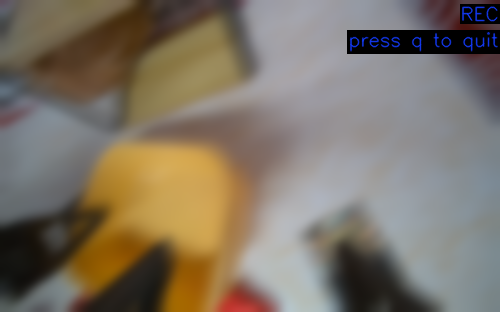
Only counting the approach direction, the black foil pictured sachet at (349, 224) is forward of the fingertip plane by 101 millimeters.
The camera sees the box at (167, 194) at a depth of 280 millimeters.
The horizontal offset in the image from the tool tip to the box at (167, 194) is 136 millimeters to the left.
